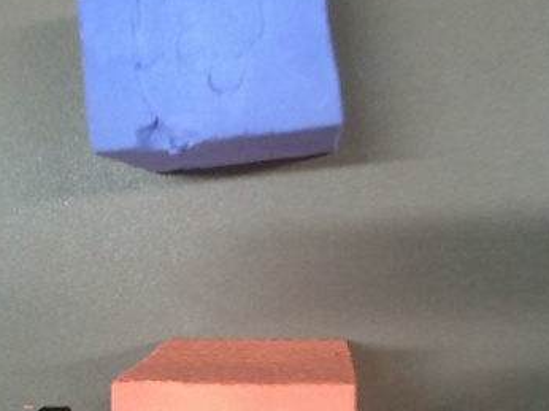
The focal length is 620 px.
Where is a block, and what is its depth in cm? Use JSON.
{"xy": [210, 56], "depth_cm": 14.7}
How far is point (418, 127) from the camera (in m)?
0.203
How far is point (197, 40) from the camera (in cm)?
14.7
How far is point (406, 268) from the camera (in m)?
0.203
